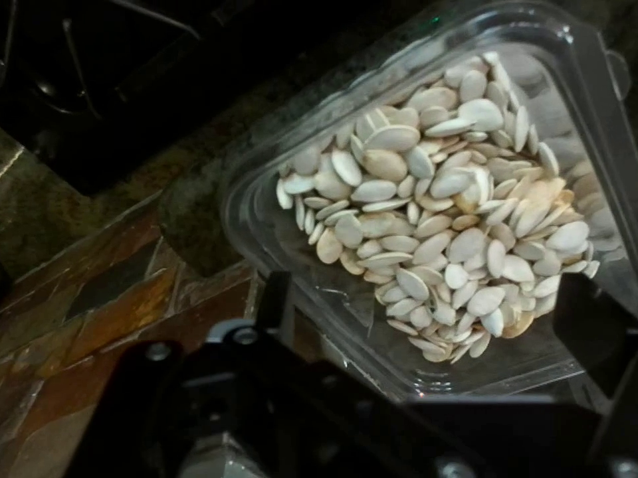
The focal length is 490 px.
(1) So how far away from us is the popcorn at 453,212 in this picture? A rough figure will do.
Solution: 21 centimeters
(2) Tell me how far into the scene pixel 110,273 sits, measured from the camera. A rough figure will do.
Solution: 41 centimeters
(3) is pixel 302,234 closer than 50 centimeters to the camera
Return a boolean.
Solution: True
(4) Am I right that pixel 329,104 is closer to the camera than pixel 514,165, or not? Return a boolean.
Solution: True
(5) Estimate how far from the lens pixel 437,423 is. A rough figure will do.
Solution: 9 centimeters
